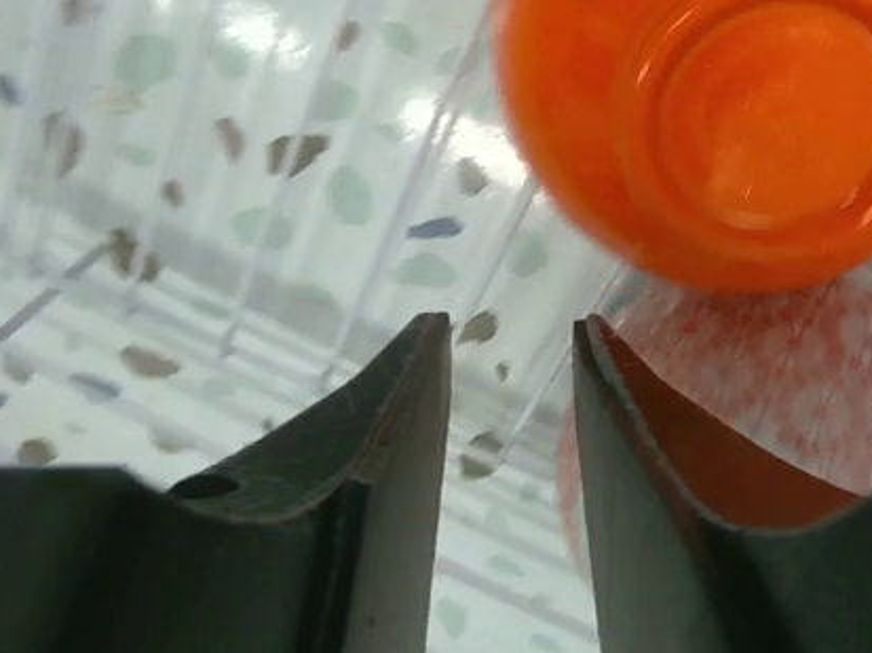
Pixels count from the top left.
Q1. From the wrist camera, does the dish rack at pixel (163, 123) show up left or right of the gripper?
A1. left

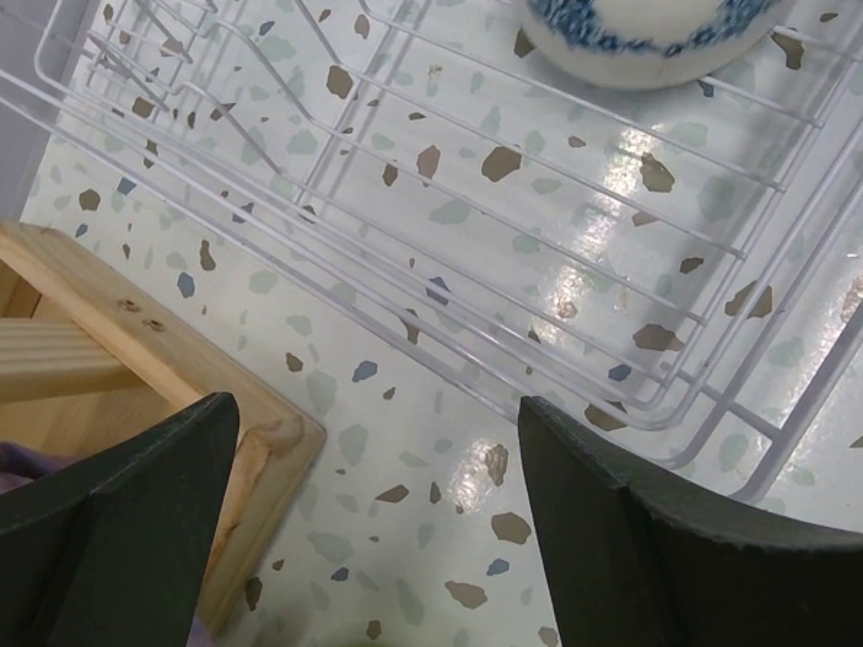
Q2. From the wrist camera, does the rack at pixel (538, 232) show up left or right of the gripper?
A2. right

